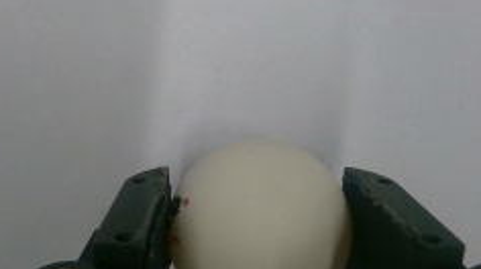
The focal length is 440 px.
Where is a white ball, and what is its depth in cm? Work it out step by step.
Location: (261, 225)
Endpoints: (172, 232), (349, 232)
Apparent span = 349 − 172 = 177 px
True span ≈ 3.3 cm
Depth = focal length × true span ÷ apparent span = 440 × 3.3 ÷ 177 = 8.2 cm
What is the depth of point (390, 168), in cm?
12.2
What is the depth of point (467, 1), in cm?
11.5
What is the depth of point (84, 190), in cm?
12.2
